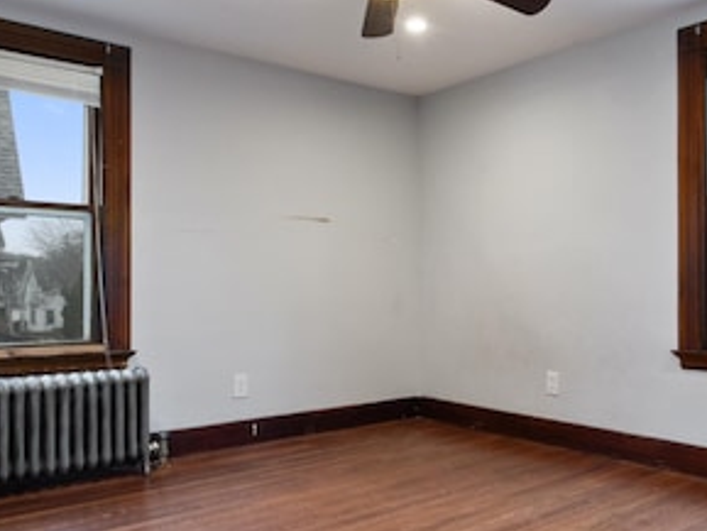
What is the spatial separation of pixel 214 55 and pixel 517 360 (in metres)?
2.78

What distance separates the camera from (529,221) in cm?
449

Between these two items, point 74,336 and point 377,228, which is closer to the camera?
point 74,336

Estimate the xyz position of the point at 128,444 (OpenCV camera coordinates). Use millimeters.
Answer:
(-1170, 957, 3824)

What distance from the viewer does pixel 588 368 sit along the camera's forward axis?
407 cm

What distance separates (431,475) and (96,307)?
83.5 inches

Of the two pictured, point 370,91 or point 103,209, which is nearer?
point 103,209

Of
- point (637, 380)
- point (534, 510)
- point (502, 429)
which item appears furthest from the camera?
point (502, 429)

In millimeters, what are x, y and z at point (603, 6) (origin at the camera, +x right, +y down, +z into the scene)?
(1342, -1379, 3573)

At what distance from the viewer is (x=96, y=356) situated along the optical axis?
4045 mm

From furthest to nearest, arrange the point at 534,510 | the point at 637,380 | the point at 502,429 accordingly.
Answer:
the point at 502,429 → the point at 637,380 → the point at 534,510

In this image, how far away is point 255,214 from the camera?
4.62 meters

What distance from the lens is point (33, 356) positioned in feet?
12.7

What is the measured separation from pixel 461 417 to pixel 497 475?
4.45 ft

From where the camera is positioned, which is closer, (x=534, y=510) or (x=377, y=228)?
(x=534, y=510)

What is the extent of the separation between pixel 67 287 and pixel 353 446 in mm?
1912

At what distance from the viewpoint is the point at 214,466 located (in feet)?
13.1

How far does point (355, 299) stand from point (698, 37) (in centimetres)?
278

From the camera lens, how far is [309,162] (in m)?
4.86

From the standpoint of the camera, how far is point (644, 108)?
3792 millimetres

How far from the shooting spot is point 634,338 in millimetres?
3804

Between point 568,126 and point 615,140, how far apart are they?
1.19 feet

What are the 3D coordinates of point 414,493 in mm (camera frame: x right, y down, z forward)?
(316, 1119, 3342)
